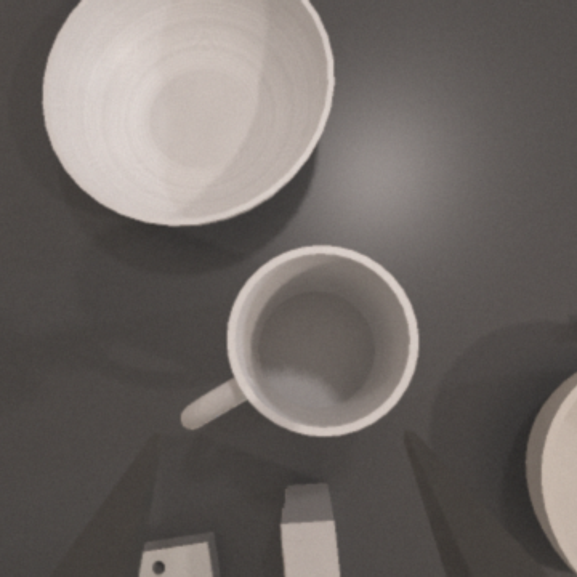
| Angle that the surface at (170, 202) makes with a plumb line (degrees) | 48 |
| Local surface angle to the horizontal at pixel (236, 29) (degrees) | 39 |
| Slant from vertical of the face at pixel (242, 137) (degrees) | 88 |
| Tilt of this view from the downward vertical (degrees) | 9 |
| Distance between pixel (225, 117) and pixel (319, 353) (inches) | 6 |
